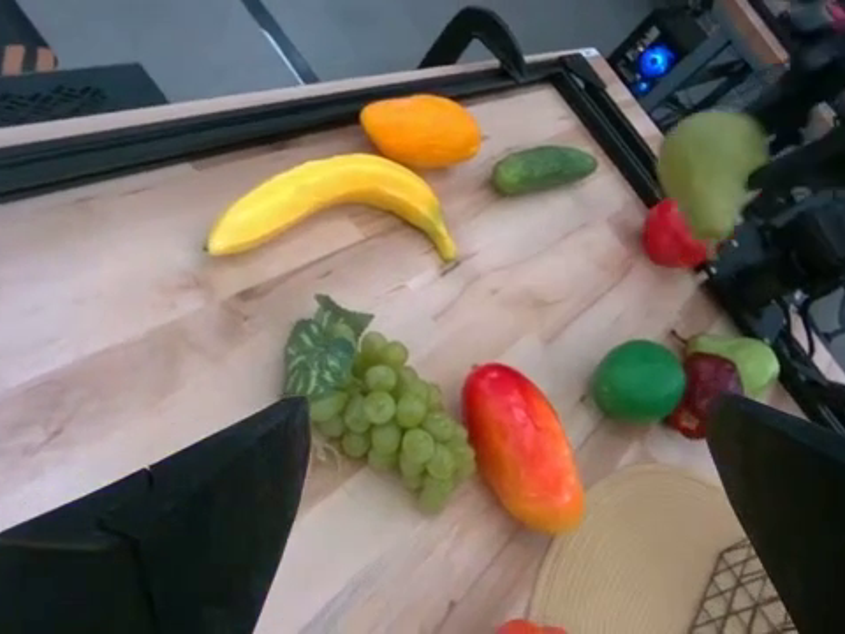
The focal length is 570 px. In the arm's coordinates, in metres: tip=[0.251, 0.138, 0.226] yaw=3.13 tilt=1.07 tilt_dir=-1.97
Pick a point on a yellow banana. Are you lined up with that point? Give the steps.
Yellow banana: at (365, 178)
Where the gripper would land if it went straight down: (203, 597)
Offset right in the picture ≈ 0.037 m
Offset up in the picture ≈ 0.274 m
Picture right, in the arm's axes = (cos(yaw), sin(yaw)) = (cos(3.13), sin(3.13)) = (-1.000, 0.012)
Picture up, in the arm's axes = (-sin(yaw), cos(yaw)) = (-0.012, -1.000)
Move = offset right · picture right + offset up · picture up = 0.037 · (-1.000, 0.012) + 0.274 · (-0.012, -1.000) = (-0.040, -0.274) m
Goal = tip + move = (0.251, 0.138) + (-0.040, -0.274) = (0.211, -0.136) m
Length of the move = √((-0.040)² + (-0.274)²) = 0.277 m
Lined up (within 0.02 m)? 0.277 ≥ 0.02, so no
